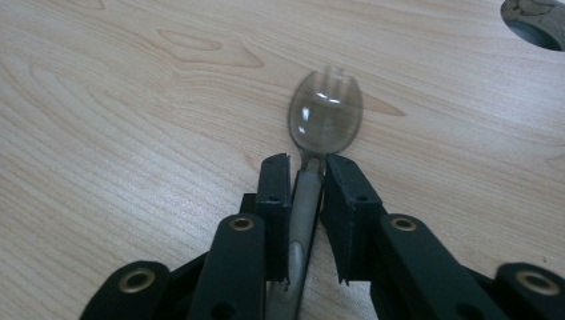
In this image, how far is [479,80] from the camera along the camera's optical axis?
0.475 feet

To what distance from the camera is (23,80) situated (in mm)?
135

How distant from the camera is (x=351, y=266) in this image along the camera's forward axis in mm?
75

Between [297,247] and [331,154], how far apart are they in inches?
1.30

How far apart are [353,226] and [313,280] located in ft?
0.112

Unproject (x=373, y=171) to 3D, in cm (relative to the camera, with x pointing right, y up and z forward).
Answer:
(3.8, -0.5, 12.0)

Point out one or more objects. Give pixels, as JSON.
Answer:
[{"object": "clear plastic spoon", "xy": [325, 111]}]

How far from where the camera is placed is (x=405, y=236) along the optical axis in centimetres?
6.4

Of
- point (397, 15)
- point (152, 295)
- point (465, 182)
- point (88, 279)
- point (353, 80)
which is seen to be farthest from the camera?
point (397, 15)

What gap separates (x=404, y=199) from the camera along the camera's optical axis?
4.51 inches

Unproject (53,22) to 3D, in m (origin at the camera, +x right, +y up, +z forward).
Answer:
(-0.122, 0.074, 0.154)

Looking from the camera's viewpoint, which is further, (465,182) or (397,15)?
(397,15)

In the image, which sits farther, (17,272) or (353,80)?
(353,80)

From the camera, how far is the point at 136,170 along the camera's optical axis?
0.382 feet

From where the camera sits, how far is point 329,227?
0.284ft

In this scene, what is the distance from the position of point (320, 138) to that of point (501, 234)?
0.258 ft

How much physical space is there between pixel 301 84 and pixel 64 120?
0.350 feet

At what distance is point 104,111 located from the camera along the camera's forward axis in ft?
0.423
